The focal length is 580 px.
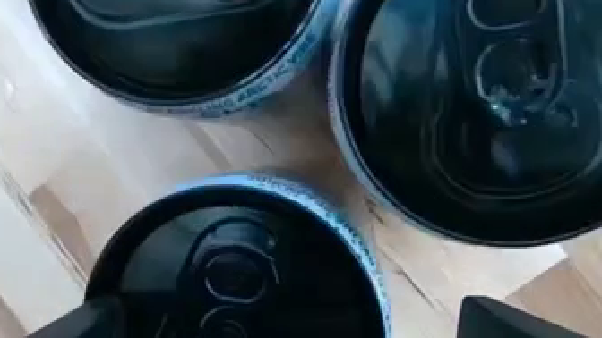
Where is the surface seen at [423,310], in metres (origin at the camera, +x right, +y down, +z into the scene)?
(0.051, 0.059, 0.244)

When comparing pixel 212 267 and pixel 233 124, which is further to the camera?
pixel 233 124

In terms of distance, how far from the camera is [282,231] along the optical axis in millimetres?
106

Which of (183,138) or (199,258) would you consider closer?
(199,258)

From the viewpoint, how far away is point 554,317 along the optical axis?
24.3 centimetres

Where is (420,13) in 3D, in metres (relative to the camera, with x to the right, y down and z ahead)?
(0.018, -0.024, 0.096)

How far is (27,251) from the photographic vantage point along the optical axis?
0.817ft

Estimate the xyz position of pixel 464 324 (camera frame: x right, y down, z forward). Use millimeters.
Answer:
(30, 28, 107)

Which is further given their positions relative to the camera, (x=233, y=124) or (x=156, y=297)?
(x=233, y=124)

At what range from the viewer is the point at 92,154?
0.245 m

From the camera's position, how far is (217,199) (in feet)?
0.347

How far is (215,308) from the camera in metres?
0.104

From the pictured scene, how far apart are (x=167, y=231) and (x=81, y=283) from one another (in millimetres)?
165

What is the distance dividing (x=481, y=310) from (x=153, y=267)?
0.059 meters

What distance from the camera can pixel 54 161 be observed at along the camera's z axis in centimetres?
24.6

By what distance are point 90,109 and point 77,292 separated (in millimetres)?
82

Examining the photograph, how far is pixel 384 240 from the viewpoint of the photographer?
24.3 cm

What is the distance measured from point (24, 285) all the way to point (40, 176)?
5.1cm

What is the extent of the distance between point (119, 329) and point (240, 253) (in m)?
0.026

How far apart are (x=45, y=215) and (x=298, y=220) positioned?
7.14 inches

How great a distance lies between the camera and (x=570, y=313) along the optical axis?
24.2 centimetres
